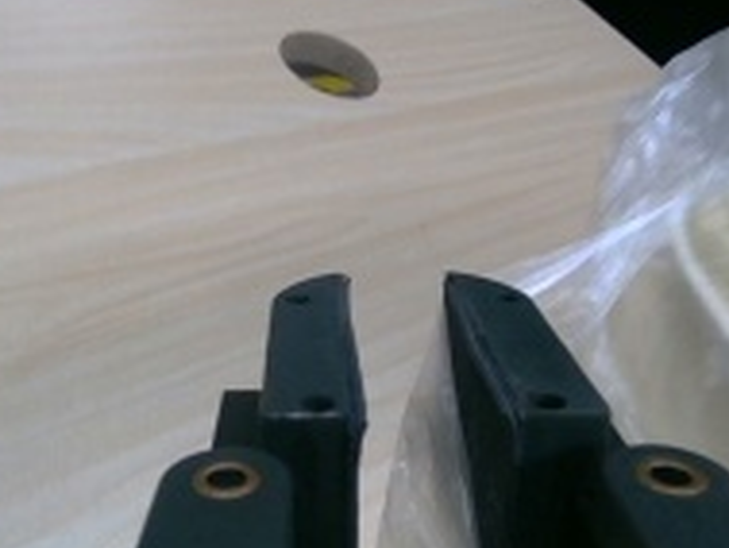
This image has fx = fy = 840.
The camera is separated from the spot at column 214, row 79 by 34.7 centimetres.
Seen from the camera, the spot at column 468, row 175 lies at a depth of 37.3 centimetres.
Of the pair the spot at column 495, row 488 and the spot at column 113, row 17, the one farther out is the spot at column 113, row 17.
Along the camera's viewing axis, the spot at column 356, row 183 is 33.9 centimetres out.
The estimated depth of the spot at column 90, row 1 from the camera is 35.1 centimetres.
